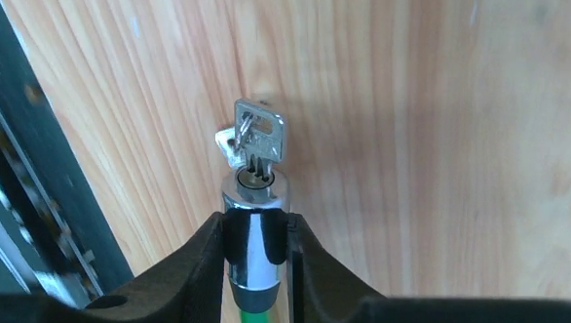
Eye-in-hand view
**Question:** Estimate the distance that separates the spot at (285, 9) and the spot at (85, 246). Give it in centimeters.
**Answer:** 15.3

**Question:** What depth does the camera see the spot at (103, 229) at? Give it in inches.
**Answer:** 7.7

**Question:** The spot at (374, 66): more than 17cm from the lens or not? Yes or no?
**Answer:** no

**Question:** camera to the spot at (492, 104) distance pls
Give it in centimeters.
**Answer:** 13.2

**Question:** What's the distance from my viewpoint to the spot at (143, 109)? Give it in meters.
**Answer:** 0.141

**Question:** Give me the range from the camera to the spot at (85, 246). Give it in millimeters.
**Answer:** 202

